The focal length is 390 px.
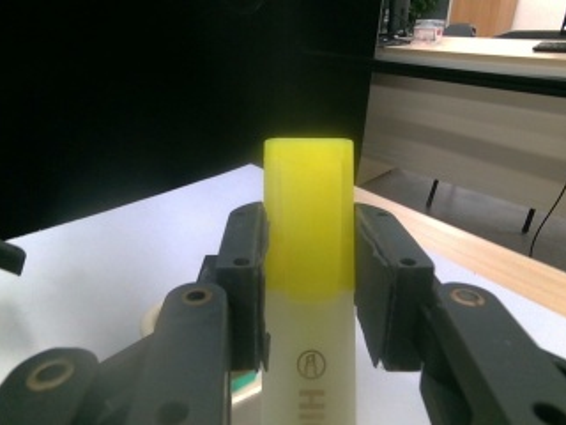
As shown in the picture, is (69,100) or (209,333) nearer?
(209,333)

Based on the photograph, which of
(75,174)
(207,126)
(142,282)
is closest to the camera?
(142,282)

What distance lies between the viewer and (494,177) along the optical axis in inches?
57.75

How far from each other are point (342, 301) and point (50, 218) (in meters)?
0.926

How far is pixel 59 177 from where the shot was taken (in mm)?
839

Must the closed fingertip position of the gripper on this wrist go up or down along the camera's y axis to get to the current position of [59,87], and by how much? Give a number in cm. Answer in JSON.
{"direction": "up", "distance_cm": 26.7}

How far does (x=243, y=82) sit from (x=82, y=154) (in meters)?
0.459

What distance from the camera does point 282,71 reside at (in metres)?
1.129

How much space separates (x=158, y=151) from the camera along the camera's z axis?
0.964 metres

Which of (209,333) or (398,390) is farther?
(398,390)

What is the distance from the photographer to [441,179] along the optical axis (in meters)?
1.639

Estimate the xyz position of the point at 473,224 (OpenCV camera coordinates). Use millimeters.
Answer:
(870, 53, 1779)

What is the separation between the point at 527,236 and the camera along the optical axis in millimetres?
1657

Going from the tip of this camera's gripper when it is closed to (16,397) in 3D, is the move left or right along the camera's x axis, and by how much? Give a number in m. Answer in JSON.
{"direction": "left", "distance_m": 0.042}

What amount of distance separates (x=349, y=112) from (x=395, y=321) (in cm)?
134.4

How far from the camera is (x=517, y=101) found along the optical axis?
4.369 ft

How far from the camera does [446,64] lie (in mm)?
1157

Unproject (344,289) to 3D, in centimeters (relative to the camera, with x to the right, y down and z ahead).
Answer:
(1.6, 2.0, 10.0)

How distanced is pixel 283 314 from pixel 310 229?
23mm

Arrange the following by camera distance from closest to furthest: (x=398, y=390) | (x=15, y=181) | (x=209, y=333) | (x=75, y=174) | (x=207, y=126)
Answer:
(x=209, y=333)
(x=398, y=390)
(x=15, y=181)
(x=75, y=174)
(x=207, y=126)

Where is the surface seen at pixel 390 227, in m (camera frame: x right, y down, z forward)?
(0.025, 0.004, 0.091)

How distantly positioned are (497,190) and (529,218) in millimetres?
401

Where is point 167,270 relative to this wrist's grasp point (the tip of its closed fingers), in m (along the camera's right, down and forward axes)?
(-0.130, 0.055, 0.297)

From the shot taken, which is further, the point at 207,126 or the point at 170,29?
the point at 207,126

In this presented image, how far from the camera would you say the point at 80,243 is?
464 millimetres

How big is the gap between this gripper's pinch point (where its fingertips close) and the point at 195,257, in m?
0.336

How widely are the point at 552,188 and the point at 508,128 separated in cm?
25.3
